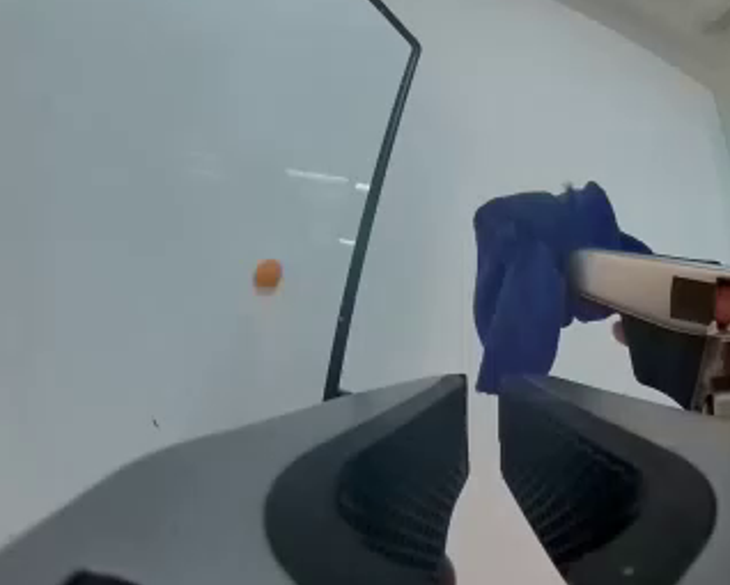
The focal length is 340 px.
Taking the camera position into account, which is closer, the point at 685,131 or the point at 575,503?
the point at 575,503

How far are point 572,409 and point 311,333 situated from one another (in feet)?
1.281

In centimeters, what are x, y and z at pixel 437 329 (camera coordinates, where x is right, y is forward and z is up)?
(15.2, 75.9, -8.3)

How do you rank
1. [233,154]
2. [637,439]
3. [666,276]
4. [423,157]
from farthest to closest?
[423,157] > [233,154] > [666,276] > [637,439]

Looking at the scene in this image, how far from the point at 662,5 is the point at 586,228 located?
2418mm

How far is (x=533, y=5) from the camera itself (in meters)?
0.870

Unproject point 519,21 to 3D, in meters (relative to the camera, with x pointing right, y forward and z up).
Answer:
(0.466, 0.855, 0.915)

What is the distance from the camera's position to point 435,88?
811 mm

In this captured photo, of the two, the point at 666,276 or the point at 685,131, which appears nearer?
the point at 666,276

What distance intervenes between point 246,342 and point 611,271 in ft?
1.195

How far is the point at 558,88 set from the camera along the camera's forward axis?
83.8cm

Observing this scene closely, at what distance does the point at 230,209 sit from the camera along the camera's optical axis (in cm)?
38.0

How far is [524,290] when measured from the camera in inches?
6.20

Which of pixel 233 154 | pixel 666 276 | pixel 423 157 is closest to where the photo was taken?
pixel 666 276

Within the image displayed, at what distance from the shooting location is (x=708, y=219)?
823 mm

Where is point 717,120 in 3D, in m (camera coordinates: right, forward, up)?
(1.547, 0.878, 0.724)

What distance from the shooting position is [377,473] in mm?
79

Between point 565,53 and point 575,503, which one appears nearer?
point 575,503

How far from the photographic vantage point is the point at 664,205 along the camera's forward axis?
32.19 inches

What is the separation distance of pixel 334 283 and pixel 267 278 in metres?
0.089

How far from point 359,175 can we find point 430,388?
41.9 cm

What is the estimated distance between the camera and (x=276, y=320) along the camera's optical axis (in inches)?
16.59

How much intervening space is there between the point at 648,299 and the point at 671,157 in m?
1.272
